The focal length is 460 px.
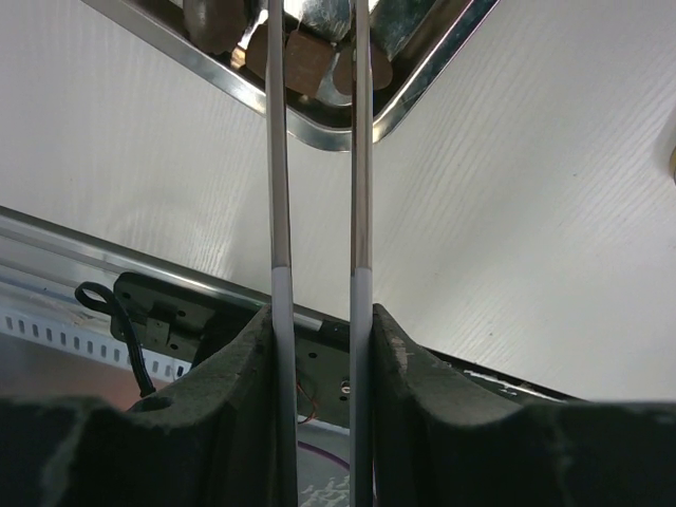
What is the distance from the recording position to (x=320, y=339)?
0.335 m

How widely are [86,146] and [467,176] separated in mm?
217

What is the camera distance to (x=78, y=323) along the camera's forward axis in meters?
0.354

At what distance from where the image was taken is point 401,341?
0.352 feet

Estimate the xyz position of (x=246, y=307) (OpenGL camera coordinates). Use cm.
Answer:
(-6.5, -3.9, -32.6)

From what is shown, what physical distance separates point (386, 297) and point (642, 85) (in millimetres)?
183

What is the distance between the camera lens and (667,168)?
0.238 meters

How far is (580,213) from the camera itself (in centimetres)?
25.9

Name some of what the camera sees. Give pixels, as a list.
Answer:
- long metal tweezers (277, 158)

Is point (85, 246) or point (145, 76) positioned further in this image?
point (85, 246)

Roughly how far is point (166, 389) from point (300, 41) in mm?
166

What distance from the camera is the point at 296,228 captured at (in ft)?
0.931

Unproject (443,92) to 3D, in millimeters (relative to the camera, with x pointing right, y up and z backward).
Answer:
(51, 79, -224)

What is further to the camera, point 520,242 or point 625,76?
point 520,242

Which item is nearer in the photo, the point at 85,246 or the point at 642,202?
the point at 642,202

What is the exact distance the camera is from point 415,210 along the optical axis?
0.268 m

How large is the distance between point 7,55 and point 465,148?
0.794 feet

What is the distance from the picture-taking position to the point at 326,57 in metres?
0.203
